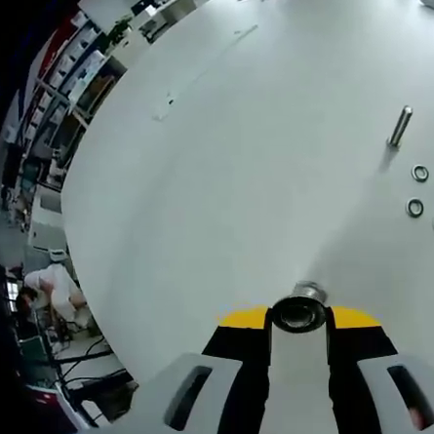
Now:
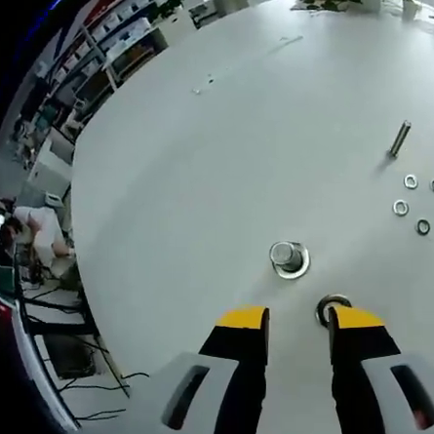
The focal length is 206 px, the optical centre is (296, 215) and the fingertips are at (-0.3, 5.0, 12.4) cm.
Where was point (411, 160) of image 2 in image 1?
[414, 146]
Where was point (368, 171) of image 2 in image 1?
[369, 168]
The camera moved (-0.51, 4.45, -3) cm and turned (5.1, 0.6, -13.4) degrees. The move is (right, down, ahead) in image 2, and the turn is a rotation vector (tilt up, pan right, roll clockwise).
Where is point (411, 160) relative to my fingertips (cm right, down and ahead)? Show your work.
In image 1: (414, 146)
Lens distortion: too large to triangulate
Estimated depth ≈ 23.7 cm
Right of the camera ≈ 15.2 cm
Down from the camera ≈ -7.4 cm
Offset = (right, down, depth) − fingertips = (15.2, -7.4, 23.7) − (-0.3, 5.0, 12.4) = (15.5, -12.4, 11.3) cm
Between the fingers? no
